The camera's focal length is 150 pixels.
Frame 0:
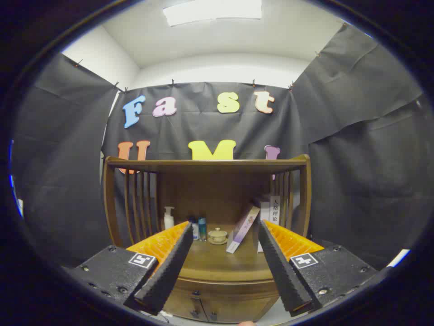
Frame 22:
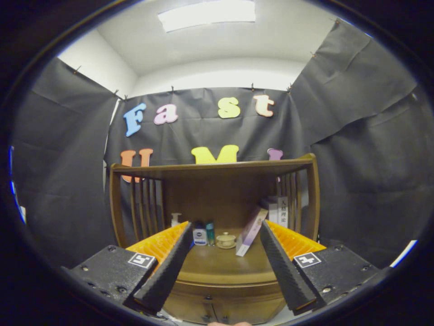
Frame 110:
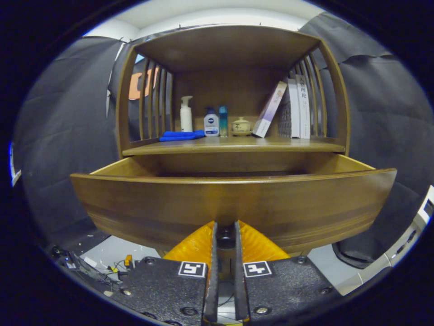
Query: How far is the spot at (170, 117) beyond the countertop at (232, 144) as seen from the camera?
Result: 29.7 cm.
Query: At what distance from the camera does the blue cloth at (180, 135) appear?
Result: 49.1 cm.
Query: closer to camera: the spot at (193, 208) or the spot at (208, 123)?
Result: The spot at (193, 208).
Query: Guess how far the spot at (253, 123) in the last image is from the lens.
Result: 58.4 cm.
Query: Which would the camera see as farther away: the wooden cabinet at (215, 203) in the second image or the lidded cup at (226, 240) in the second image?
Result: The wooden cabinet.
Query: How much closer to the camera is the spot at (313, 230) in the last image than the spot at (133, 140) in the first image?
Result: 91.6 cm.
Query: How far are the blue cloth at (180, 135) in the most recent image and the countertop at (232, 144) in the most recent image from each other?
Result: 26.3 cm.
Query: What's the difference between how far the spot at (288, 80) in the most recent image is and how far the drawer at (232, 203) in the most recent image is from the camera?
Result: 23.6 cm.
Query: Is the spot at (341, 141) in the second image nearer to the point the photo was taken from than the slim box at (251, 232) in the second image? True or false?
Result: False.
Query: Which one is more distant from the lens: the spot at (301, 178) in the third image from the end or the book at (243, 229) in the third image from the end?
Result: The book at (243, 229) in the third image from the end.
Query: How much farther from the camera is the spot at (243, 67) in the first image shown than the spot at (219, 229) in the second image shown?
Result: 77.8 cm.
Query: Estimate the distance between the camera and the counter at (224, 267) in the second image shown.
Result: 36.7 cm.
